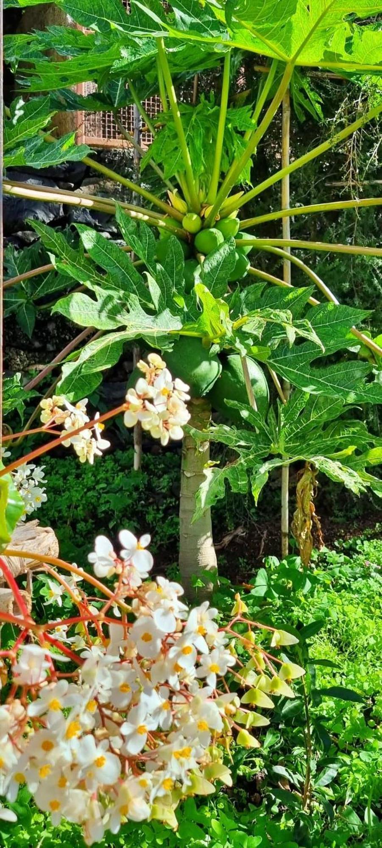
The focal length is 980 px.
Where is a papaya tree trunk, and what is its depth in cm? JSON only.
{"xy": [201, 528], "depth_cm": 245.1}
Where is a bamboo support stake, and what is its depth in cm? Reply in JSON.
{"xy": [288, 281], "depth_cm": 265.6}
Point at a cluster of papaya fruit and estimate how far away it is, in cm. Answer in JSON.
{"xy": [192, 349], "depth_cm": 212.0}
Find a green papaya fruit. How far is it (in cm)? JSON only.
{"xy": [188, 365], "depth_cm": 211.2}
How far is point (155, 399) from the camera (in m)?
1.369
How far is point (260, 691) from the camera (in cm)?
144.8
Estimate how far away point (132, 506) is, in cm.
347.5
